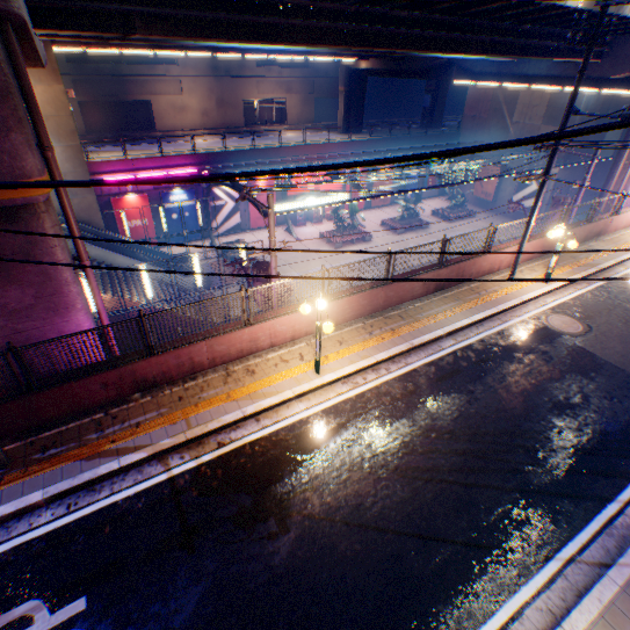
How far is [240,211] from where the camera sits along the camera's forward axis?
108 feet

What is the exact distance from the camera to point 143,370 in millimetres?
9346

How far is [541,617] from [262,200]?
3226cm

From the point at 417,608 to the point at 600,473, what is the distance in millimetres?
5222

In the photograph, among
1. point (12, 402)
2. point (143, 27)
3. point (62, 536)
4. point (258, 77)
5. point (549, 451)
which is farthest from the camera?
point (258, 77)

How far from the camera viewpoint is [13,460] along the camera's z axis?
8.04 meters

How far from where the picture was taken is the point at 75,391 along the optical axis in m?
8.72

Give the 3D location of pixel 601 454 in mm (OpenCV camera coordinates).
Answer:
(6644, 3206, 8727)

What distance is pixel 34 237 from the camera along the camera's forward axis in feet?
26.7

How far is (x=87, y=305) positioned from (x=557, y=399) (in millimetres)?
12811

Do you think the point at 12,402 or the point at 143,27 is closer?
the point at 12,402

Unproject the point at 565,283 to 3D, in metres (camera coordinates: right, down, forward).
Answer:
(10.23, -1.31, 15.08)

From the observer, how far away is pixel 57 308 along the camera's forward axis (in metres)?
9.13

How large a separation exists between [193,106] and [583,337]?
48116 mm

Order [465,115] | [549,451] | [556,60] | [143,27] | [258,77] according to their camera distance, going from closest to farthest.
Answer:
[549,451] → [143,27] → [556,60] → [465,115] → [258,77]

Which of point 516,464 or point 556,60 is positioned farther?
point 556,60

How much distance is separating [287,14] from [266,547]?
593 inches

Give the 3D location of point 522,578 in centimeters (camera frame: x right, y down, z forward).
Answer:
(362, 457, 665)

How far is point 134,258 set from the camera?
72.8ft

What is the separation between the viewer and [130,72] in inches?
1576

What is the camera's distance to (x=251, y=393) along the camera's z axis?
973 centimetres

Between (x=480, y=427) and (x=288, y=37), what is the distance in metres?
13.6

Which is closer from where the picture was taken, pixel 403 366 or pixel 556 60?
pixel 403 366
